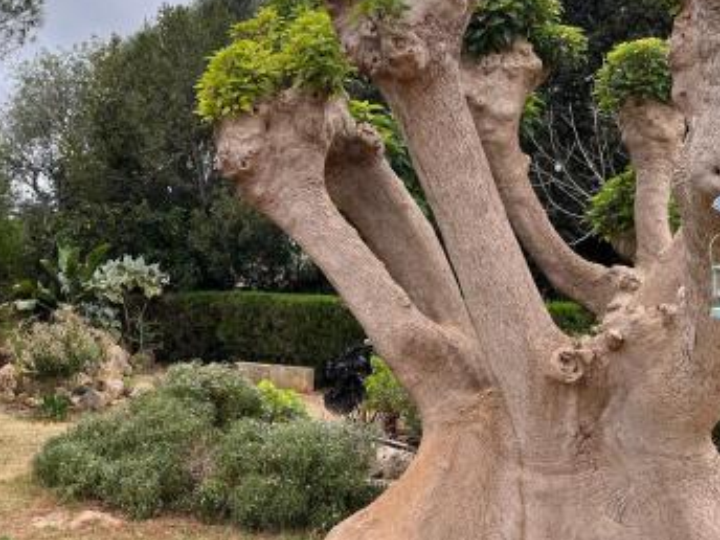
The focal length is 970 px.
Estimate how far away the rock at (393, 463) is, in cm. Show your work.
Endpoints: (375, 452), (412, 458)
True size: about 29.4 cm
Size in the image = sqrt((412 - 375)^2 + (458 - 452)^2) = 37 px
Depth = focal length * true size / size in the image = 970 * 29.4 / 37 = 770.8 cm
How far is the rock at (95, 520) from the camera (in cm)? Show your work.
Endpoints: (68, 524), (123, 522)
True size: about 40.3 cm
Size in the image = sqrt((123 - 68)^2 + (524 - 522)^2) = 55 px
Depth = focal length * true size / size in the image = 970 * 40.3 / 55 = 710.7 cm
